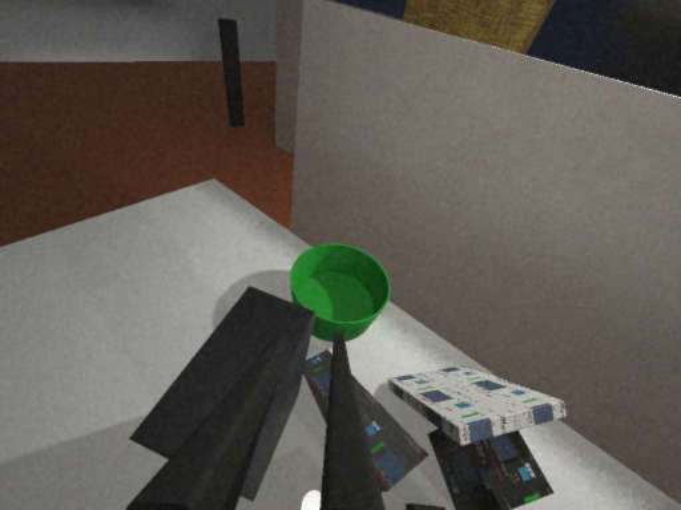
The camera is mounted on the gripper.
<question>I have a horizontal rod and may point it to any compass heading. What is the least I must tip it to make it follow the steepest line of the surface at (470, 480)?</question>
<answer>90 deg.</answer>
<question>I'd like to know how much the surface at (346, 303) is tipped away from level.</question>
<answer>0 deg.</answer>
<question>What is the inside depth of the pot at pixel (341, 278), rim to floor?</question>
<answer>60 millimetres.</answer>
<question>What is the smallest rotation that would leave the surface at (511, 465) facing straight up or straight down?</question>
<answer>0 deg.</answer>
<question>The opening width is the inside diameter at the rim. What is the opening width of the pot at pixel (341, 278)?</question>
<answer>141 millimetres.</answer>
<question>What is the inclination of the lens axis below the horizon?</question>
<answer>44 deg.</answer>
